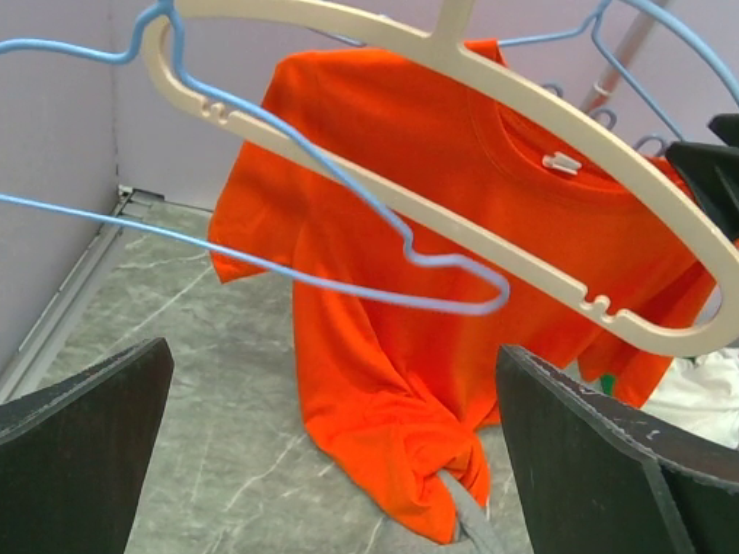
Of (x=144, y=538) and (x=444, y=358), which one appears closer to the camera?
(x=144, y=538)

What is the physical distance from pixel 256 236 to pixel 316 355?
0.148m

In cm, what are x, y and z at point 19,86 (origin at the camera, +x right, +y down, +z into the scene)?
(-31.6, -17.2, 50.3)

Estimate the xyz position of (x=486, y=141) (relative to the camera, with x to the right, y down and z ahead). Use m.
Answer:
(0.090, -0.104, 0.444)

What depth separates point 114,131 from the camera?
74.7 centimetres

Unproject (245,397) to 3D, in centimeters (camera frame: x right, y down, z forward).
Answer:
(-14.1, 13.7, 63.7)

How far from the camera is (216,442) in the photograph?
1.942 feet

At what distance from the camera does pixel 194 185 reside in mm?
810

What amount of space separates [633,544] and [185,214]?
803mm

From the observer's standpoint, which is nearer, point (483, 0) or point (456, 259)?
point (456, 259)

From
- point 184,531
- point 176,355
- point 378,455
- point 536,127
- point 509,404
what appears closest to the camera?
point 509,404

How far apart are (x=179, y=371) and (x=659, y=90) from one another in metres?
0.619

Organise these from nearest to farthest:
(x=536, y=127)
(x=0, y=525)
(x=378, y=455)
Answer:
(x=0, y=525) → (x=536, y=127) → (x=378, y=455)

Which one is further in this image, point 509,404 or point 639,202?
point 639,202

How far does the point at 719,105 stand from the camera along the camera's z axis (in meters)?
0.638

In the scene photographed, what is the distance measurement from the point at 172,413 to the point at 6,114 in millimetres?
329

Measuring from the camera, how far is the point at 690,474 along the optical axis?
6.5 cm

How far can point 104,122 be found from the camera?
0.709 meters

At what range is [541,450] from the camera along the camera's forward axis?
4.44 inches

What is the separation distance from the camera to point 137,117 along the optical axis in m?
0.736

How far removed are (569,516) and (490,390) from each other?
1.935 feet

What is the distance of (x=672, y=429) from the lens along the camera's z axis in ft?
0.297

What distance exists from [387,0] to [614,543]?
0.625 m
